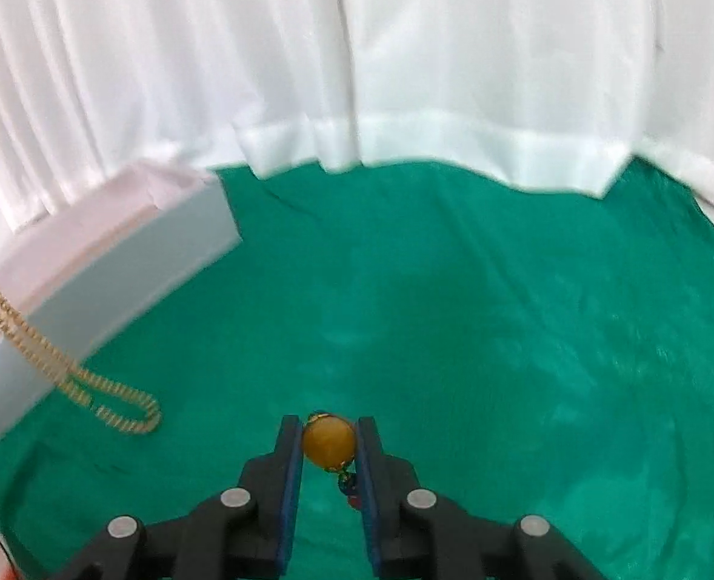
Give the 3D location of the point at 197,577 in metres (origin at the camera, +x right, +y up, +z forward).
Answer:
(-0.027, -0.050, 0.046)

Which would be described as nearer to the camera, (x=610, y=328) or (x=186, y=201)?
(x=610, y=328)

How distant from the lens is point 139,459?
25.2 cm

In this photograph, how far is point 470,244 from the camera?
0.40 metres

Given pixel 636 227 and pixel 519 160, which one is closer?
pixel 636 227

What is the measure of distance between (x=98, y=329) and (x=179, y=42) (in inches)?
22.01

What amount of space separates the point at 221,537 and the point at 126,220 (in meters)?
0.72

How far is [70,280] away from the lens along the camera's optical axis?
32.0 cm

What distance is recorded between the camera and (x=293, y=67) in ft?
1.78

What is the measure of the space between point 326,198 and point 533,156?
1.027ft

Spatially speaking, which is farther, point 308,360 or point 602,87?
point 602,87

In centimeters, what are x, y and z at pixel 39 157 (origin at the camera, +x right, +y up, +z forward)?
(-90.3, 42.2, 73.9)

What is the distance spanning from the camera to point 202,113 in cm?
65.0

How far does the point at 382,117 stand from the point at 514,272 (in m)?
0.34

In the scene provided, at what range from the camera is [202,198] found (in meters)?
0.42

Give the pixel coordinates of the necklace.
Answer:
[59, 368]

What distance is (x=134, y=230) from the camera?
1.202ft

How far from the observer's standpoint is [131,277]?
38.2 centimetres
